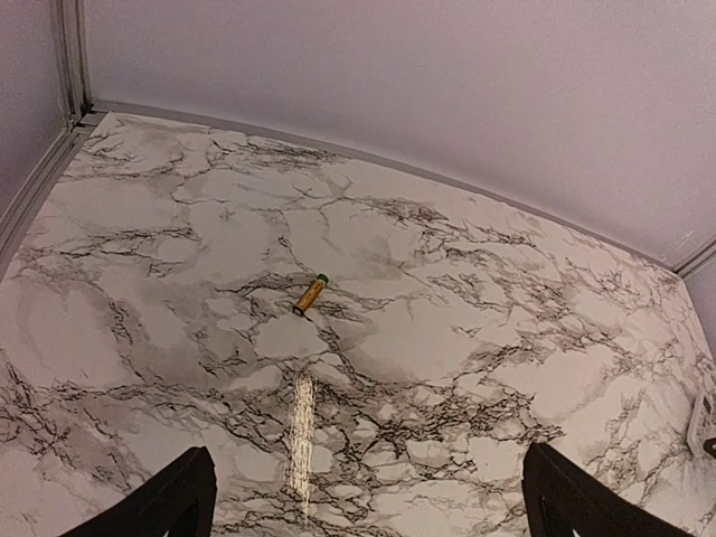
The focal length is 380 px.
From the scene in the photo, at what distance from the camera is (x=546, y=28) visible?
330mm

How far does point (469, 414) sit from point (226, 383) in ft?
0.67

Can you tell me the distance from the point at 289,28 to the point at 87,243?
0.978 ft

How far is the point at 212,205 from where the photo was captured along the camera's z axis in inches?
13.31

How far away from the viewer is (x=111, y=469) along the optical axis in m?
0.19

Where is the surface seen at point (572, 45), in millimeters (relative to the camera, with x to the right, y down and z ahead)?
(244, -272, 341)

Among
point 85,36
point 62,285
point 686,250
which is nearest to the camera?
point 62,285

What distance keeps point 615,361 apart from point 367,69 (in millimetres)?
482

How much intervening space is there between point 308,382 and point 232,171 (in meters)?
0.23

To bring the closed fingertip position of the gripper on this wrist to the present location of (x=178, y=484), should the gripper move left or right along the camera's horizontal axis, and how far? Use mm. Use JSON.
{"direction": "left", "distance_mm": 45}

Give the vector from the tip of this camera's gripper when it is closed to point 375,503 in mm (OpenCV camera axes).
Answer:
(7, 114, 150)

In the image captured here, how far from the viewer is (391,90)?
0.41m

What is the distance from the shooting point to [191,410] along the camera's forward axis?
0.779ft

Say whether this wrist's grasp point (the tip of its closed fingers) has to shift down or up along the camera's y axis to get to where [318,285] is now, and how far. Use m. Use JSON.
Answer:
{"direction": "up", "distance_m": 0.045}

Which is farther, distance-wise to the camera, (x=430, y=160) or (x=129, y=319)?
(x=430, y=160)

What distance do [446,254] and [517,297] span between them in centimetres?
9.8

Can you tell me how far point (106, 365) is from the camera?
0.23 metres

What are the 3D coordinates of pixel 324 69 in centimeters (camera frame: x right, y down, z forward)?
(-4.6, -23.7, 38.8)

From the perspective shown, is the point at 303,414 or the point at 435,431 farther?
the point at 435,431

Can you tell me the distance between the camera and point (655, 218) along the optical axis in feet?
1.86

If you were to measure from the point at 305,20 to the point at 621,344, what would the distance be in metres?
0.57

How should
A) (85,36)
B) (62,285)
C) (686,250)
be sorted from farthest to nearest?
1. (686,250)
2. (85,36)
3. (62,285)

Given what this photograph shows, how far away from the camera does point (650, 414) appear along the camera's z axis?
0.39 meters

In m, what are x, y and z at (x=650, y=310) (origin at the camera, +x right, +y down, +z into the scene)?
(0.491, 0.059, 0.520)

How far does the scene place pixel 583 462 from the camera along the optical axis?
1.040 ft

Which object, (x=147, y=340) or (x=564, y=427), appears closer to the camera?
(x=147, y=340)

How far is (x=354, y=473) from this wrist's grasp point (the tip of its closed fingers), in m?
0.18
